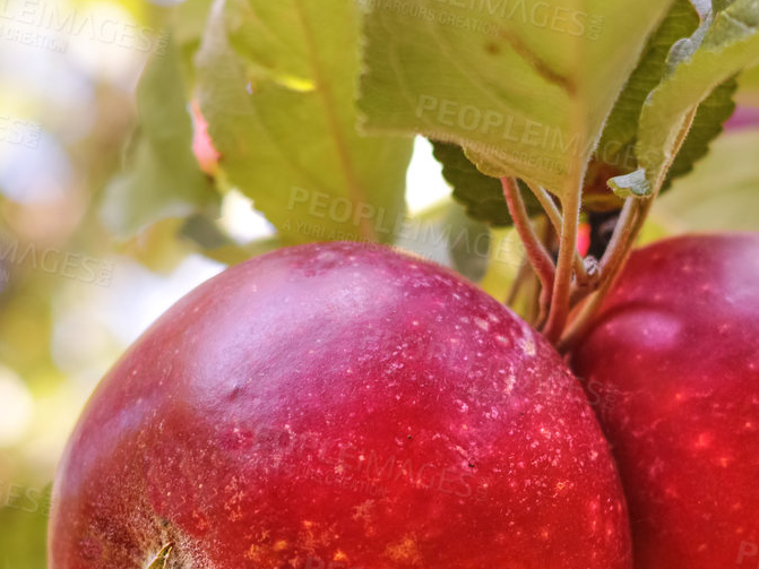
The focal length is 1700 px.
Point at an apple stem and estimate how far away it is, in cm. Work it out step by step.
Pixel: (567, 253)
Opposite edges: (553, 339), (581, 160)
Size in pixels = sqrt((581 - 553)**2 + (339 - 160)**2) = 181 px
Physical size ~ 2.1 cm
Depth = focal length * physical size / size in pixels = 1700 * 2.1 / 181 = 19.7 cm
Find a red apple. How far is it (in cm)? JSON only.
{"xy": [344, 555], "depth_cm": 17.2}
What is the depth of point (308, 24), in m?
0.22
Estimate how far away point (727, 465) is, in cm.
19.5
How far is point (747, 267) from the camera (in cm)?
20.6
